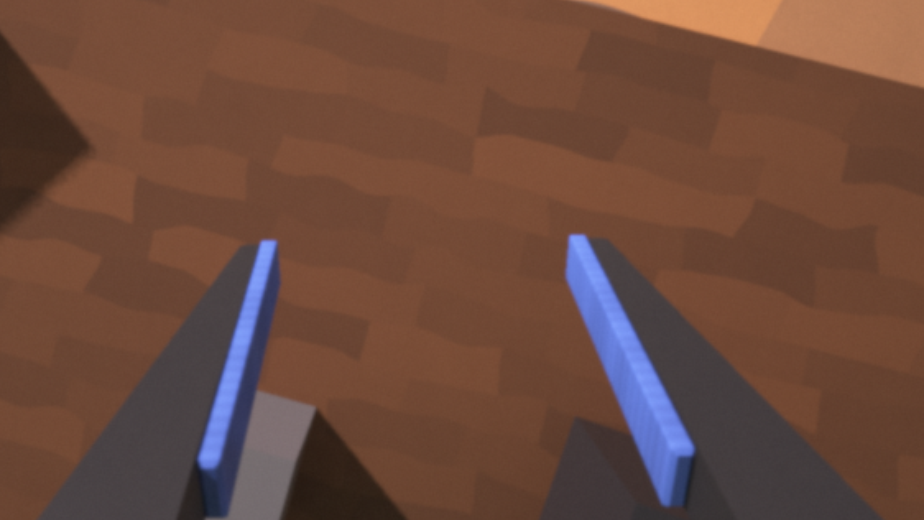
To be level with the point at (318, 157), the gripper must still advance 5.2 centimetres.
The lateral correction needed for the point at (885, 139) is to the right.
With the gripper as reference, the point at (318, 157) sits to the left.
